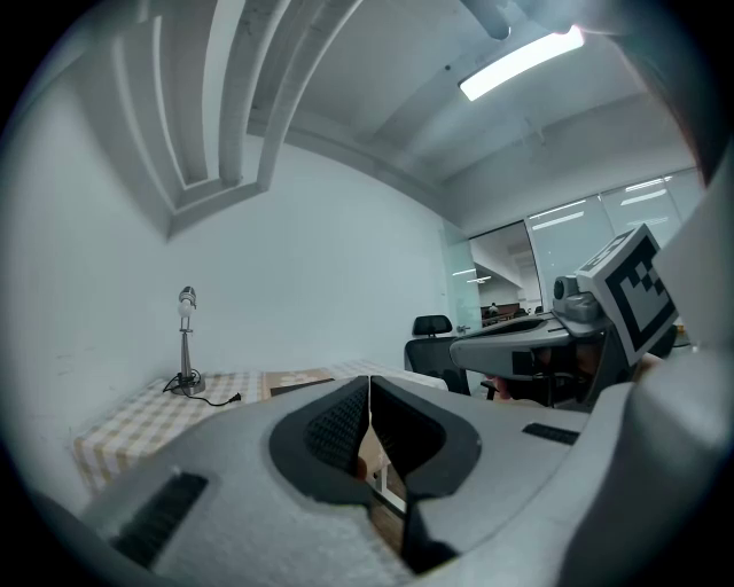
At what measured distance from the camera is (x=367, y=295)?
1275 mm

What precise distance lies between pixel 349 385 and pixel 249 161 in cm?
147.6

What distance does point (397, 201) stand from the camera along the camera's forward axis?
66.78 inches

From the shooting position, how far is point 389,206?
1601 millimetres

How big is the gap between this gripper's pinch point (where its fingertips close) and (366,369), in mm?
899

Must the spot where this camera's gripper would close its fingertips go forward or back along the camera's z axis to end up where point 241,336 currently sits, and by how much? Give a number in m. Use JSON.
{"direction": "forward", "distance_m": 0.666}

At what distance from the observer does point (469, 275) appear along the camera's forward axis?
233.6cm

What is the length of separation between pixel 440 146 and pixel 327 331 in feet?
9.057

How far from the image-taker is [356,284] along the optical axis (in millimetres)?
1234

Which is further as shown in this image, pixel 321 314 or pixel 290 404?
pixel 321 314

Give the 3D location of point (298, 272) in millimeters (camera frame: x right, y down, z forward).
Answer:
(-411, -123, 1009)

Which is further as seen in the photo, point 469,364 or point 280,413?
point 469,364

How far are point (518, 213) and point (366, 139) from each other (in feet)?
7.333

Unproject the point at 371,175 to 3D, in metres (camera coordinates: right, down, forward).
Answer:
(0.048, -1.191, 1.568)

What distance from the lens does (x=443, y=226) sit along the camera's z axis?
2200mm

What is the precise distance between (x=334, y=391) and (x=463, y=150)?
3.106 m

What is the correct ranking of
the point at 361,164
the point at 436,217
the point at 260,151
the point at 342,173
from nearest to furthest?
the point at 260,151 → the point at 342,173 → the point at 361,164 → the point at 436,217

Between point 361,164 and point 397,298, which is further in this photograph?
point 361,164

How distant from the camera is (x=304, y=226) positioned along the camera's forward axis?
1071 millimetres

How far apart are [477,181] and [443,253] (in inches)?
56.89

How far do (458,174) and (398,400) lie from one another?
11.132ft

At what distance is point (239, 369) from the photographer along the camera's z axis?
0.738m

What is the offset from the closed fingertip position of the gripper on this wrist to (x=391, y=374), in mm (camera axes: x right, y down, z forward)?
(120, 363, 714)

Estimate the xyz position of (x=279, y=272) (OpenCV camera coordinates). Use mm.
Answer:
(-506, -118, 941)

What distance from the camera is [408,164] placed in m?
2.137

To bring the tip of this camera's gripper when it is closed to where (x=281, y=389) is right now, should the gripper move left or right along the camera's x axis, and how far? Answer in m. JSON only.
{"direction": "left", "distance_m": 0.249}

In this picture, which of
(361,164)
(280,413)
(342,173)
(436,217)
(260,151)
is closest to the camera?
(280,413)
